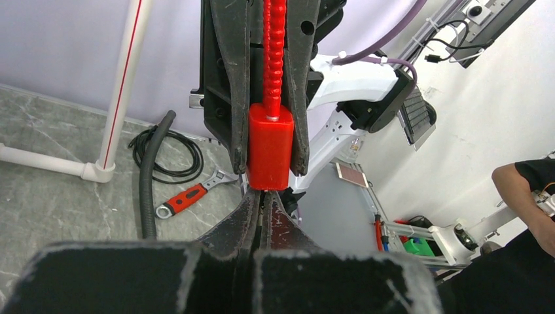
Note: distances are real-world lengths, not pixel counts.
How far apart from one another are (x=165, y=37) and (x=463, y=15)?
71.1cm

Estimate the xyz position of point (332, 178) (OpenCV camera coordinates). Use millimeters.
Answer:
(200, 72, 1011)

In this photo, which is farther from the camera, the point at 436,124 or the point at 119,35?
the point at 436,124

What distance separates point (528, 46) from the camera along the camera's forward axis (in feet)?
3.849

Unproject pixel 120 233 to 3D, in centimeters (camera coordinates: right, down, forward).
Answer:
(-28.6, 13.6, 51.1)

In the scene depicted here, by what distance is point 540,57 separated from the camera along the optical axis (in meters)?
1.229

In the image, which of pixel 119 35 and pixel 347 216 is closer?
pixel 119 35

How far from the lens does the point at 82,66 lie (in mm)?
639

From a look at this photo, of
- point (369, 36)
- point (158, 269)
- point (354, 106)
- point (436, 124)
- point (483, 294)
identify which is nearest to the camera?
point (158, 269)

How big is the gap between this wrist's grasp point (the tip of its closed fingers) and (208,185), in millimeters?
559

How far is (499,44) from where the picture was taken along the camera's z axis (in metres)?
1.134

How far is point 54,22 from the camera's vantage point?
22.37 inches

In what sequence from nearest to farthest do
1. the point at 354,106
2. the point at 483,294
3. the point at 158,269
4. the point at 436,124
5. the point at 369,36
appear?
the point at 158,269, the point at 354,106, the point at 369,36, the point at 483,294, the point at 436,124

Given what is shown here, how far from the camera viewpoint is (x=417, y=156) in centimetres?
161.3

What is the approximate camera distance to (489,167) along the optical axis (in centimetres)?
184.9

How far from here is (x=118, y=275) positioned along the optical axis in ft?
0.104

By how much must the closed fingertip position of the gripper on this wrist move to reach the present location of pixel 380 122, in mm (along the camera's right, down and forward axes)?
(186, -80, 341)

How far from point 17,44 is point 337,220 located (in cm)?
88.9

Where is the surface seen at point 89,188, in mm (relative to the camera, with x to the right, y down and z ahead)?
(-360, 56, 539)

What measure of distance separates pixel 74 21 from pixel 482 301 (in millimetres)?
1323

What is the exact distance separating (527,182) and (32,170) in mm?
1217

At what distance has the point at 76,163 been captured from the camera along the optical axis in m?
0.530

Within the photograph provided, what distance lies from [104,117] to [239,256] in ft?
2.439

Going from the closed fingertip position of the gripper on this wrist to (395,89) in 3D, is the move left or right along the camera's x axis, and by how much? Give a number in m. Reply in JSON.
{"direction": "right", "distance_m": 0.193}

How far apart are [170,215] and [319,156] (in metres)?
0.326

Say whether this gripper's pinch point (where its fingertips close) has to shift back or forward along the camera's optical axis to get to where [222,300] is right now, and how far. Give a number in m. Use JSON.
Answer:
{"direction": "back", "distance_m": 0.095}

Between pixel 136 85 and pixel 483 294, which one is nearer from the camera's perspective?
pixel 136 85
